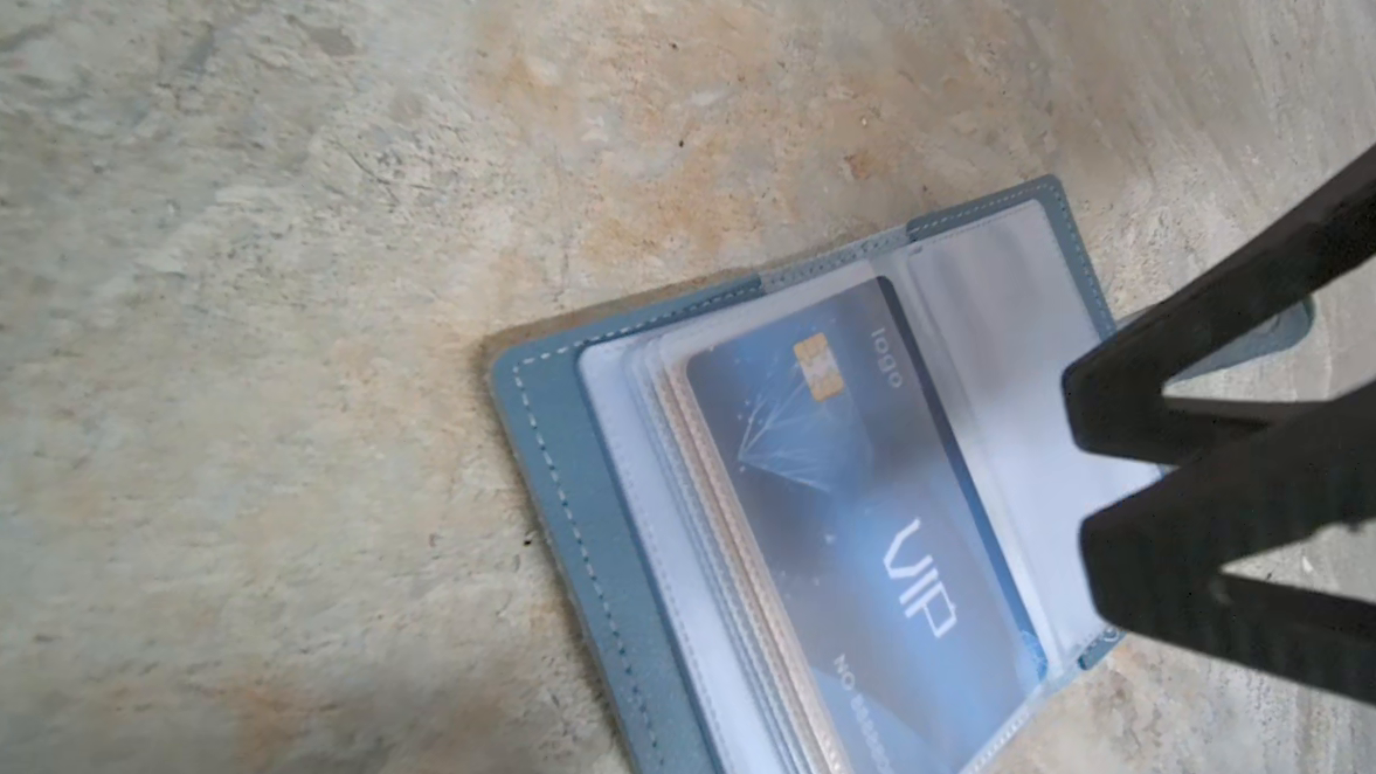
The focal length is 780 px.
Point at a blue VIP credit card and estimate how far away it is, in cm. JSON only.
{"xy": [876, 543], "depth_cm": 14.7}
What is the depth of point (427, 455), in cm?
11.8
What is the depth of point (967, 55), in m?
0.23
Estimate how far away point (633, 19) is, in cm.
16.0
